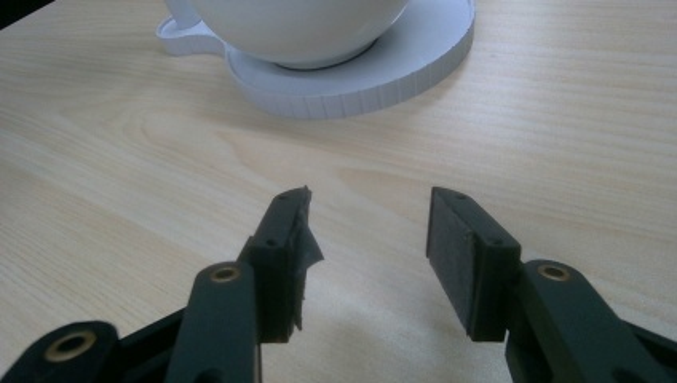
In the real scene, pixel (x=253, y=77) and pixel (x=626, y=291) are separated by 0.204 m, point to point.
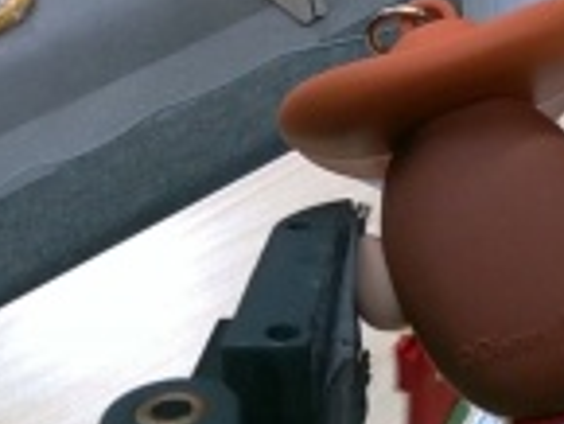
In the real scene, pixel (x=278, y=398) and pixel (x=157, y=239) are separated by 0.390 m, point to point.
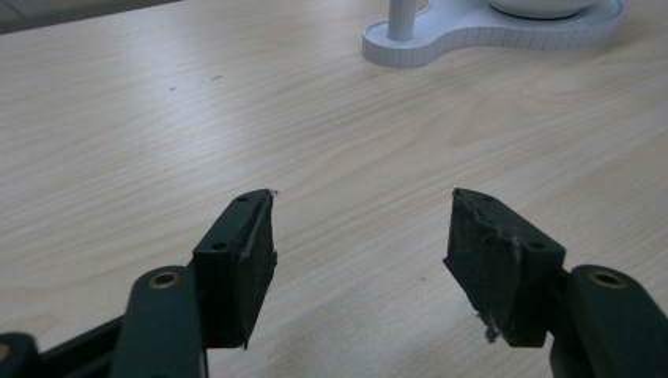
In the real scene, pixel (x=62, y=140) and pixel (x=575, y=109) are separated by 0.316 m, point to point.
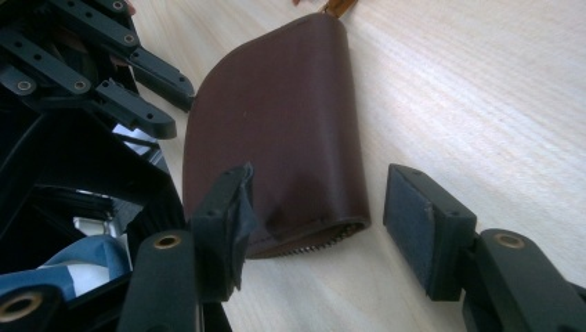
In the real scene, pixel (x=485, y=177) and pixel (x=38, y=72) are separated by 0.204 m, point to point.
